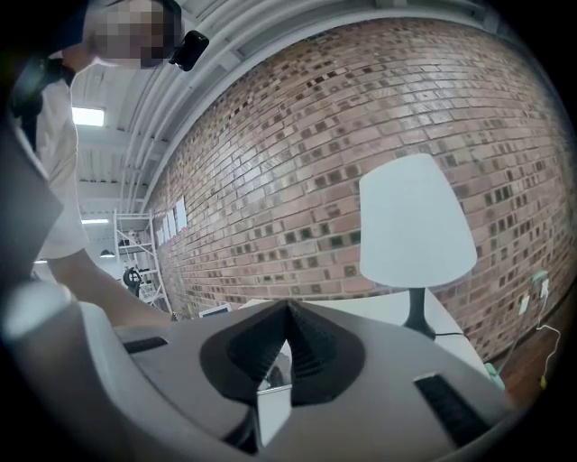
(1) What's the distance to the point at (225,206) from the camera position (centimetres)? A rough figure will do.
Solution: 75
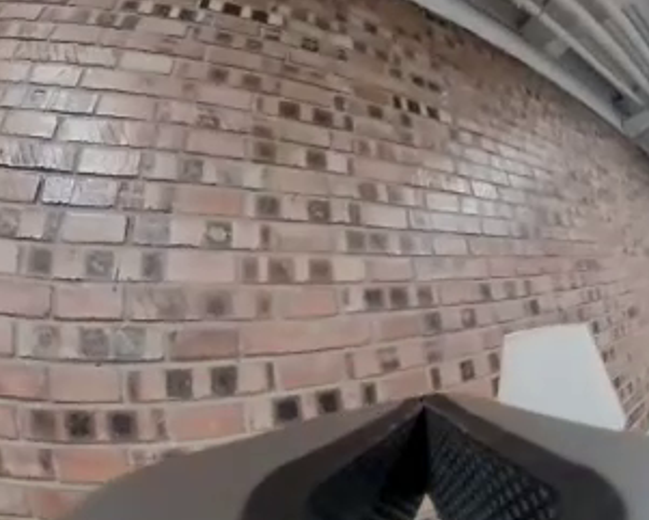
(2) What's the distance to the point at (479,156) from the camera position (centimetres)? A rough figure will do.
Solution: 88
